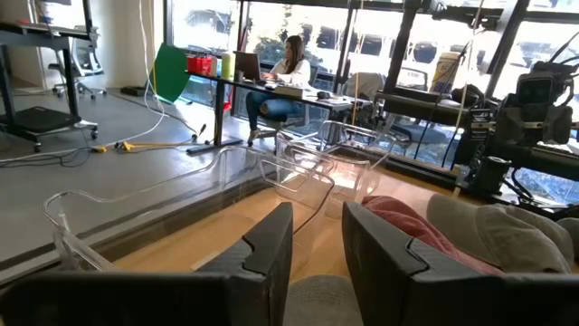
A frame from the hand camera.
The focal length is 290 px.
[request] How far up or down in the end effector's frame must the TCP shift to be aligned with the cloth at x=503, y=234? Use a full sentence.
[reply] The up/down offset of the cloth at x=503, y=234 from the tool axis, in the gripper's frame, is 16.9 cm down.
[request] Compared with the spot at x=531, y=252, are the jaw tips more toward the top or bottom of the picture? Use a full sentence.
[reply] The jaw tips are closer to the top edge than the spot at x=531, y=252.
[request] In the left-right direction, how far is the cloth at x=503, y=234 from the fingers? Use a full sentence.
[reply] The left/right displacement of the cloth at x=503, y=234 relative to the tool tip is 27.8 cm to the right.
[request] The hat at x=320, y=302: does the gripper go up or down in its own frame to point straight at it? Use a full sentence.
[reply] For pointing at the hat at x=320, y=302, the required vertical shift in the gripper's own frame is down.
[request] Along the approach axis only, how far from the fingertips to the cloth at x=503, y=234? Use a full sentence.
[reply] The remaining forward travel before the fingers are even with the cloth at x=503, y=234 is 24.5 cm.
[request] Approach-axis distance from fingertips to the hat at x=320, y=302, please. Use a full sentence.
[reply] Counting only the direction the gripper points, the hat at x=320, y=302 is ahead of the jaw tips by 11.4 cm.
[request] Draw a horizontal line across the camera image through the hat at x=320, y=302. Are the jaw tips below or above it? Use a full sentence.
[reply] The jaw tips appear above the hat at x=320, y=302 in the camera image.
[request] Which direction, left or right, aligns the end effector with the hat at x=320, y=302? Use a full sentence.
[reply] Compared with the jaws, the hat at x=320, y=302 is off to the right.
